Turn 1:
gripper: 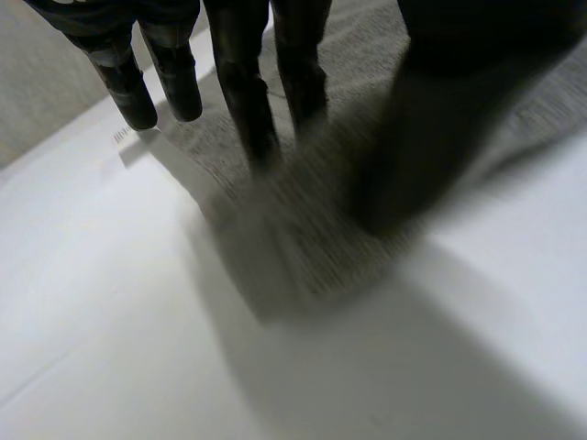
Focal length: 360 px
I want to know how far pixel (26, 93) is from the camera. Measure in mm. 557 millimetres.
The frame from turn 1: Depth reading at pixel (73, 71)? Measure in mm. 573 millimetres.
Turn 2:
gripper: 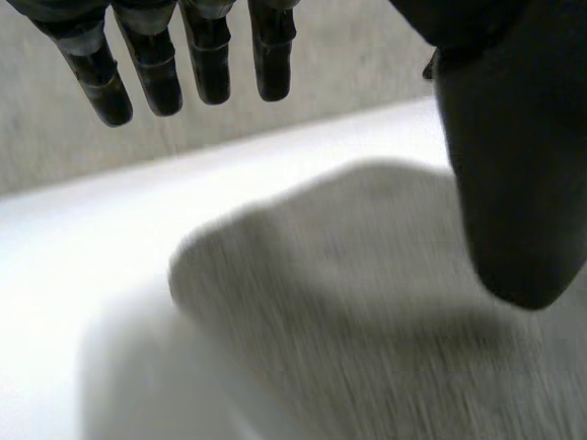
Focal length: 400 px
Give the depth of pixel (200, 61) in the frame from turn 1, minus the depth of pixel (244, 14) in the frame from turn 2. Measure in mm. -119 millimetres.
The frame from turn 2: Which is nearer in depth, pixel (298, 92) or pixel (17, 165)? Pixel (17, 165).
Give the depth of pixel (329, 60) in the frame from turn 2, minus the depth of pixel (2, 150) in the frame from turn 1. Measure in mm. 193 millimetres.
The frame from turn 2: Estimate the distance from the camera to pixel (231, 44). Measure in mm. 671 millimetres.
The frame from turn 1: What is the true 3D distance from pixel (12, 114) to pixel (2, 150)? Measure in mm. 63 millimetres.
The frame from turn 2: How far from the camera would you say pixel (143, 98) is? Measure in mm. 628 millimetres.
